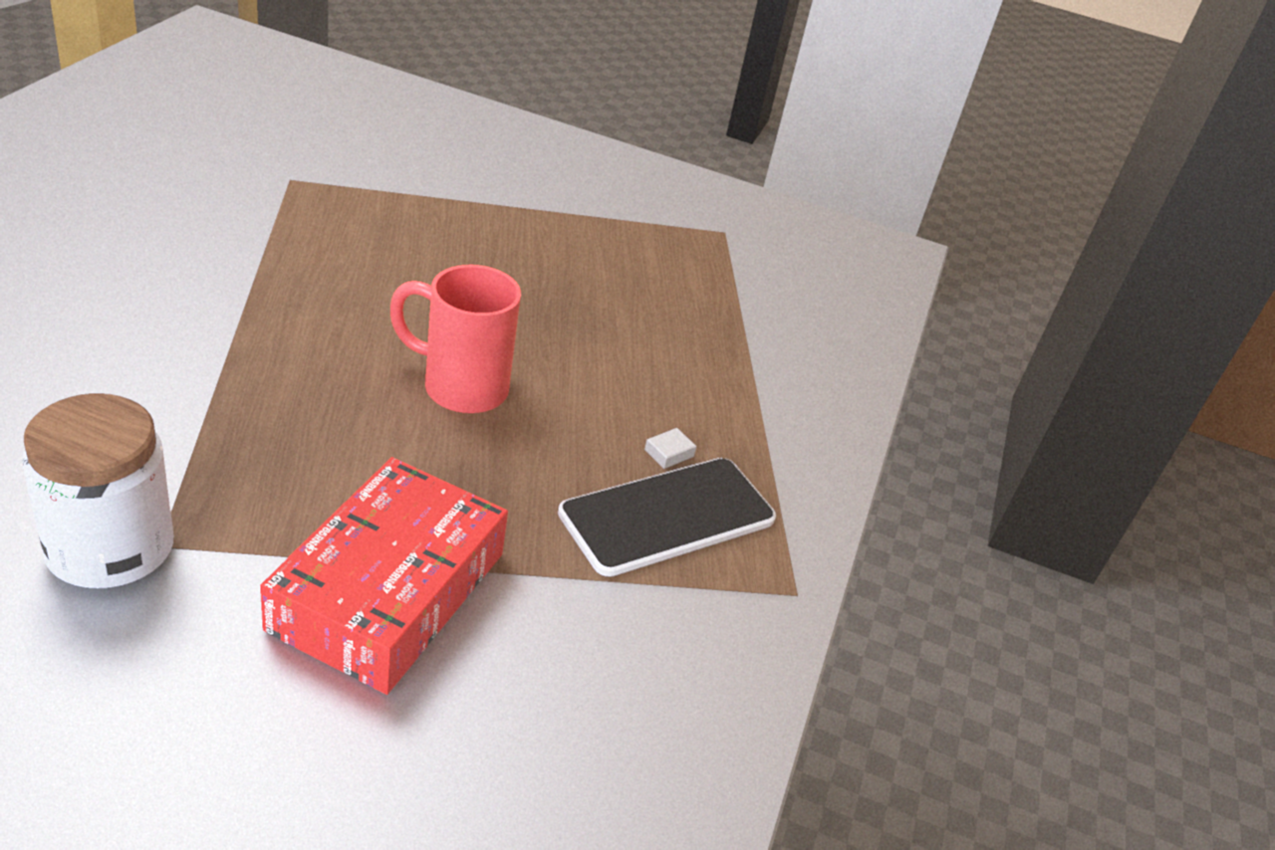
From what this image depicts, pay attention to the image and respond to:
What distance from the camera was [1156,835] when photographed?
5.962ft

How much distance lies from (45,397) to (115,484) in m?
0.220

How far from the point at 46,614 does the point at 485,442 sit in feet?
1.058

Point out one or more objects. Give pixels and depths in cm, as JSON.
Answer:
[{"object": "block", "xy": [670, 448], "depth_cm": 91.5}, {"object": "mug", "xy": [465, 337], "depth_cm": 87.9}]

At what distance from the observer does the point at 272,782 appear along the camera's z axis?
2.164ft

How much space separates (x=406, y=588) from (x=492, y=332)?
0.234 metres

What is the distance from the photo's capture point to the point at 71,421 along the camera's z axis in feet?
2.301

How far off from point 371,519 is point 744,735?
27.5cm

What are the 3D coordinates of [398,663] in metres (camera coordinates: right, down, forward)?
(-0.144, 0.144, 0.710)

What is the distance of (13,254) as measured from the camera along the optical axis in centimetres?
98.5

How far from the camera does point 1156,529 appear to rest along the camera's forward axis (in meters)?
2.384

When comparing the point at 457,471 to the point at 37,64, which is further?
the point at 37,64

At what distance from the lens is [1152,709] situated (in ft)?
6.605

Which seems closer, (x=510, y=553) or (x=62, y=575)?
(x=62, y=575)

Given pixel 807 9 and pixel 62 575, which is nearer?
pixel 62 575

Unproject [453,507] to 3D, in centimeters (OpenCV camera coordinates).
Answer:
(-12.2, 5.5, 78.3)

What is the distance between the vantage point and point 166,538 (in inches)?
29.65

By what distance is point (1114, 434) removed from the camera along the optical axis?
2.027 metres
